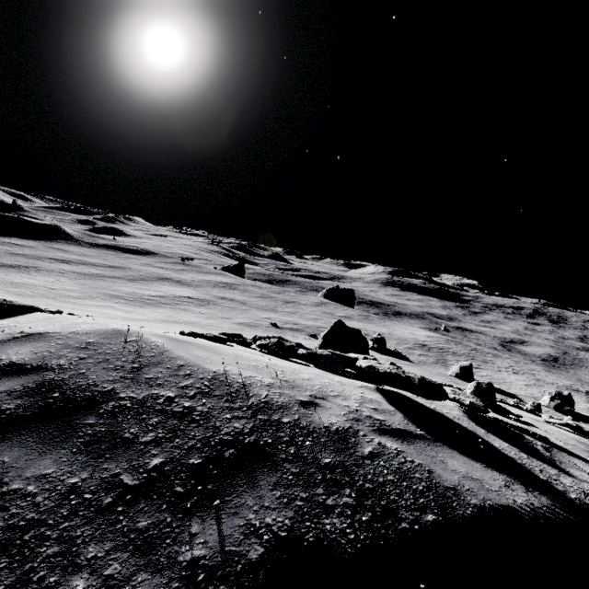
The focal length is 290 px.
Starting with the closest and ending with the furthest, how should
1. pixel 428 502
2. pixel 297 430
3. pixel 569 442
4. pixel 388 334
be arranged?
pixel 428 502 → pixel 297 430 → pixel 569 442 → pixel 388 334

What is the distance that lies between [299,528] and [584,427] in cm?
1405

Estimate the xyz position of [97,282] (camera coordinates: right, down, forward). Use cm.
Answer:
(-3643, -229, 5434)

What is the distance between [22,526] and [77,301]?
4099 cm

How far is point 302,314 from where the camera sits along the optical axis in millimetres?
63969

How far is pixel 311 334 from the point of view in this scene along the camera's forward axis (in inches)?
1722

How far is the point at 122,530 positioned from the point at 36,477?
1.00m

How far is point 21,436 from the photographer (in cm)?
295

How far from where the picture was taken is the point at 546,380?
43.6 meters

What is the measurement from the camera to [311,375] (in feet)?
19.2

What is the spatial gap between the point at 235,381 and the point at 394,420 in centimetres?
257

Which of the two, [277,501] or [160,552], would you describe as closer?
[160,552]

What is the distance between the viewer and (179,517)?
247 cm

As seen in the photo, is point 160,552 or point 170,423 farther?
point 170,423

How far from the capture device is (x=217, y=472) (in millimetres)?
2926

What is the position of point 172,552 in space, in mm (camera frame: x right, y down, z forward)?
(-924, 1957, 2232)

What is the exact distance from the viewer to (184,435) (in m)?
3.29

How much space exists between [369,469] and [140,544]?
7.37 ft

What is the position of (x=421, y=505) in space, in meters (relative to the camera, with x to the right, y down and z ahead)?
(1.26, 2.11, 2.94)

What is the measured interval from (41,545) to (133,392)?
1775mm

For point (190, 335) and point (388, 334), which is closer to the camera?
point (190, 335)

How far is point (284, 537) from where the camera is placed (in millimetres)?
2465

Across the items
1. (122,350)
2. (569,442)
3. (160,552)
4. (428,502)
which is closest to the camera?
(160,552)
